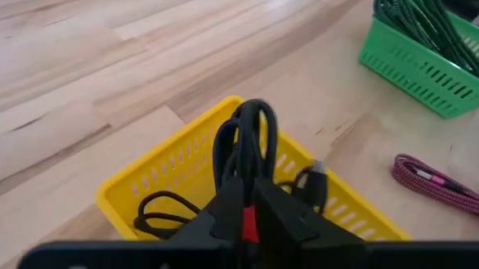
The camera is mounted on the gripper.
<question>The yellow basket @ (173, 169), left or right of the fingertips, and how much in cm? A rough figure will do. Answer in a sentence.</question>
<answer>The lateral move that lines the hand up with the yellow basket @ (173, 169) is 4 cm left.</answer>
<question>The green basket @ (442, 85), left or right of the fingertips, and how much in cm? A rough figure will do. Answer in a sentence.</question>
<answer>The lateral move that lines the hand up with the green basket @ (442, 85) is 22 cm right.</answer>
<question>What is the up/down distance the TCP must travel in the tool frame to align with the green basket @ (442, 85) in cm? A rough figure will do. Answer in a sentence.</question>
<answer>In the end effector frame, the vertical misalignment between the approach axis and the green basket @ (442, 85) is 2 cm up.</answer>
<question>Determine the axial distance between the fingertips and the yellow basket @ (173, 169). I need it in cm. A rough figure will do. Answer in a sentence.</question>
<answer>Along the tool axis, the yellow basket @ (173, 169) sits beyond the tool tip by 6 cm.</answer>
